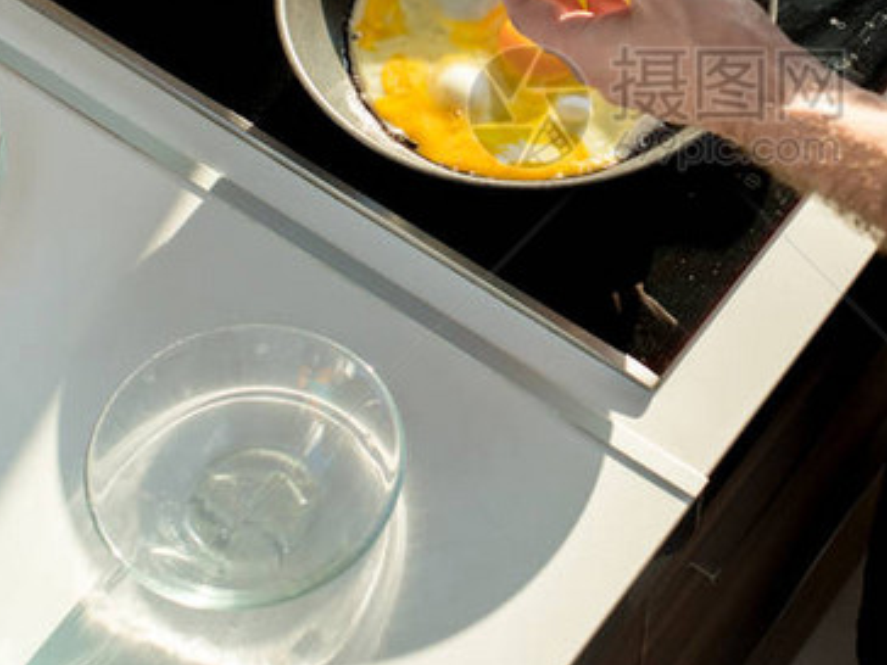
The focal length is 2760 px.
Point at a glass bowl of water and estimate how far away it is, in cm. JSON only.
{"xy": [244, 466], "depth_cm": 126.7}
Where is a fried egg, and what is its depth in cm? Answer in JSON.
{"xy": [473, 64], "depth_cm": 138.4}
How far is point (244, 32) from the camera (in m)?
1.381
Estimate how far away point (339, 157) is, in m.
1.341
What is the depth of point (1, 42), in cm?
136.9
